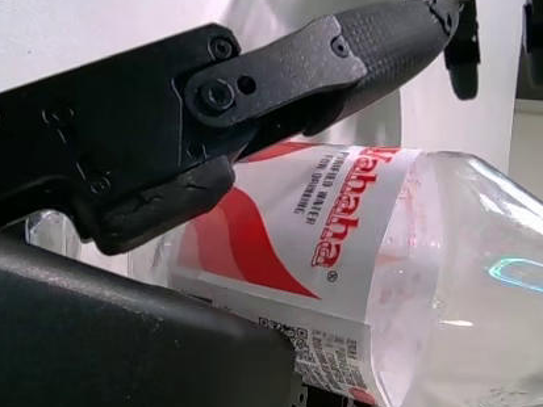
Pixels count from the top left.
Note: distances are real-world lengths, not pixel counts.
How much distance lies between pixel (x=293, y=22) and pixel (x=496, y=105), point to point? Answer in a sentence.
=> The straight-line distance between pixel (x=293, y=22) and pixel (x=496, y=105) is 60.8 centimetres.
Tell me the distance from the camera to pixel (x=456, y=63). Answer in a sentence.
=> In camera coordinates, pixel (x=456, y=63) has a depth of 37.0 centimetres.
distance from camera to pixel (x=218, y=17)? Answer in a sentence.
=> The camera is separated from pixel (x=218, y=17) by 21.5 centimetres.
Compute the norm of the vector from pixel (x=218, y=17) to pixel (x=112, y=314). Answer in a sentence.
=> A straight line from pixel (x=218, y=17) to pixel (x=112, y=314) would be 17.9 centimetres long.
